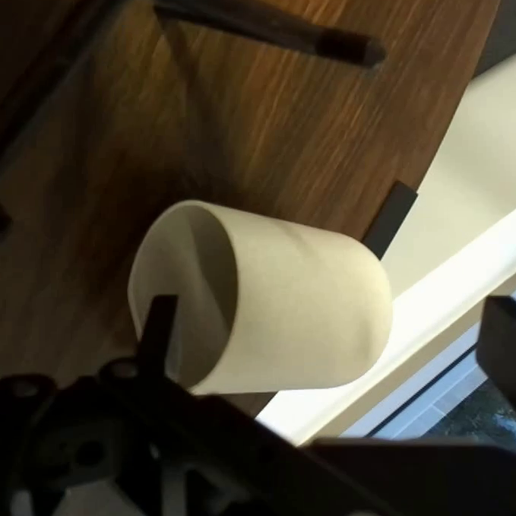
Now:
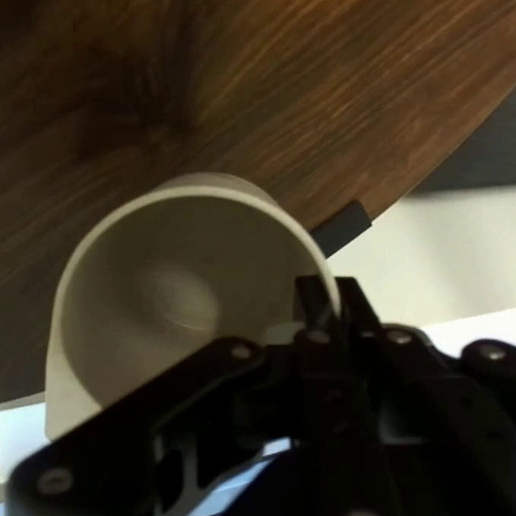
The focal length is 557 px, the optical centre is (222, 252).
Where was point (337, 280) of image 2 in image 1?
moved
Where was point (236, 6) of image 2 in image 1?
[240, 79]
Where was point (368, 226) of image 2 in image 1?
[415, 196]
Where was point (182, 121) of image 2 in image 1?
[230, 194]
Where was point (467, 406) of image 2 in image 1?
on the gripper
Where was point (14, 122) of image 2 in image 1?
[98, 267]
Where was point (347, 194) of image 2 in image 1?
[388, 180]
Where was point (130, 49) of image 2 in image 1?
[167, 159]
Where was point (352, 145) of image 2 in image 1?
[376, 138]
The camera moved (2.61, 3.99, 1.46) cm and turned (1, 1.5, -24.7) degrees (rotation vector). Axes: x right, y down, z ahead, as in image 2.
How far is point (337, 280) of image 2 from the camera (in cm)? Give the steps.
In image 1: it moved, so can't triangulate
Estimated depth ≈ 16.1 cm
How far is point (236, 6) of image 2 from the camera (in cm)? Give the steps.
In image 1: (240, 79)
Lens distortion: small
Without the rotation = (240, 79) rotated by (-1, -1.5, 24.7) degrees = (294, 110)
Parallax in y = 110 - 6 = 104 px
Pixels from centre = 110 - 252 = -142 px
Depth = (focal length · move down - pixels from centre · move ahead) / parallax = (557 · 3.99 - (-142) · 1.46) / 104 = (2222.43 - (-207.32)) / 104 = 2429.75 / 104 = 23.4 cm
